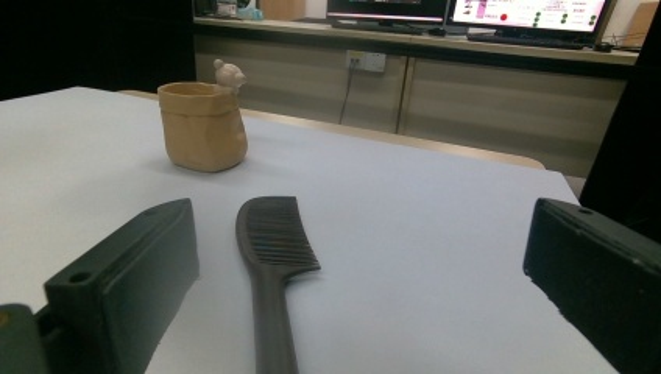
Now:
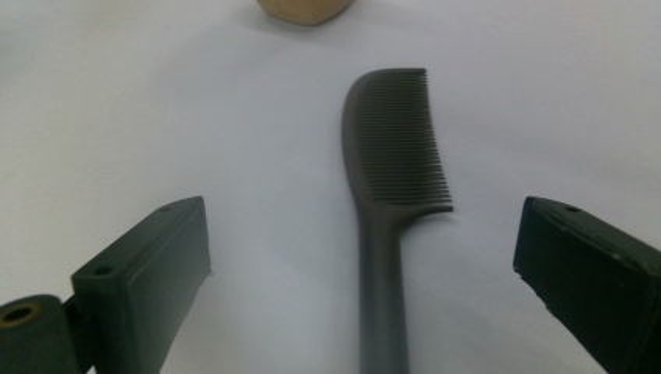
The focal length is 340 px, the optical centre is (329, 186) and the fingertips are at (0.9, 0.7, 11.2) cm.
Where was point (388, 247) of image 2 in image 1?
[278, 291]
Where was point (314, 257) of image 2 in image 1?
[213, 310]
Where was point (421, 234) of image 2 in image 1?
[298, 287]
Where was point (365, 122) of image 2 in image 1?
[254, 223]
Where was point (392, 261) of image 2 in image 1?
[281, 301]
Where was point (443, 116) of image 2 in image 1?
[309, 222]
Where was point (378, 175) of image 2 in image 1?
[265, 251]
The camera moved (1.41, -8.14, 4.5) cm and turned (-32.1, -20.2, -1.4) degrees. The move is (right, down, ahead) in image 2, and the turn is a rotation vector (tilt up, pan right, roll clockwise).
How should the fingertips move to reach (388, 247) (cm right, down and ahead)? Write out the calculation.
Same point in image 1: (278, 291)
Lens distortion: small
Corrected for the turn = (278, 291) rotated by (32.1, 20.2, 1.4) degrees = (402, 94)
Parallax in y = 94 - 247 = -153 px
Pixels from centre = 94 - 186 = -92 px
Depth = (focal length * move down - pixels from centre * move ahead) / parallax = (340 * (-8.14) - (-92) * 4.5) / (-153) = (-2767.6 - (-414)) / (-153) = -2353.6 / (-153) = 15.4 cm
Right of the camera = (x - centre x) * depth / focal length = (388 - 329) * 15.4 / 340 = 2.7 cm
Down from the camera = (y - centre y) * depth / focal length = (247 - 186) * 15.4 / 340 = 2.8 cm
Offset = (right, down, depth) - fingertips = (2.7, 2.8, 15.4) - (0.9, 0.7, 11.2) = (1.8, 2.1, 4.2) cm
Would the fingertips close on that exact spot? no
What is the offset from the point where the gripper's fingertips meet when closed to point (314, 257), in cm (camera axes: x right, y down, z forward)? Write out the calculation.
Same point in image 1: (213, 310)
Lens distortion: small
Corrected for the turn = (213, 310) rotated by (32.1, 20.2, 1.4) degrees = (341, 109)
Parallax in y = 109 - 257 = -148 px
Pixels from centre = 109 - 186 = -77 px
Depth = (focal length * move down - pixels from centre * move ahead) / parallax = (340 * (-8.14) - (-77) * 4.5) / (-148) = (-2767.6 - (-346.5)) / (-148) = -2421.1 / (-148) = 16.4 cm
Right of the camera = (x - centre x) * depth / focal length = (314 - 329) * 16.4 / 340 = -0.7 cm
Down from the camera = (y - centre y) * depth / focal length = (257 - 186) * 16.4 / 340 = 3.4 cm
Offset = (right, down, depth) - fingertips = (-0.7, 3.4, 16.4) - (0.9, 0.7, 11.2) = (-1.6, 2.7, 5.2) cm
Would the fingertips close on that exact spot? no
